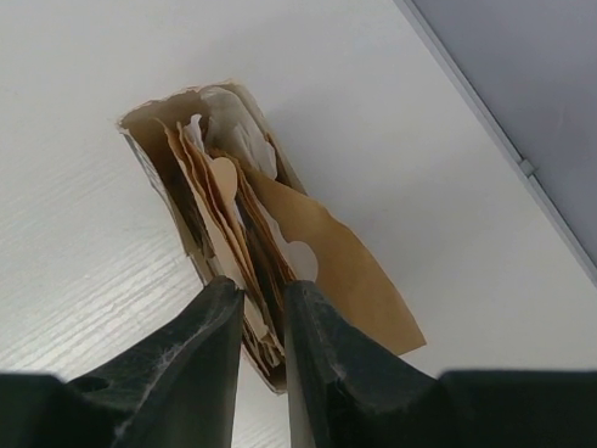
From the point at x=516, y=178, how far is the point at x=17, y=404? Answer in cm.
Just about 39.1 cm.

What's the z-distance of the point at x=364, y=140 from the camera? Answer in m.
I'd estimate 0.371 m.

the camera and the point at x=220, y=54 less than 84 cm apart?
yep

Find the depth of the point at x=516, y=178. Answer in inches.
It's roughly 15.0 in from the lens.

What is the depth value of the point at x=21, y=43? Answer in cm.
Estimated at 35.1 cm.

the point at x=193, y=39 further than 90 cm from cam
nope

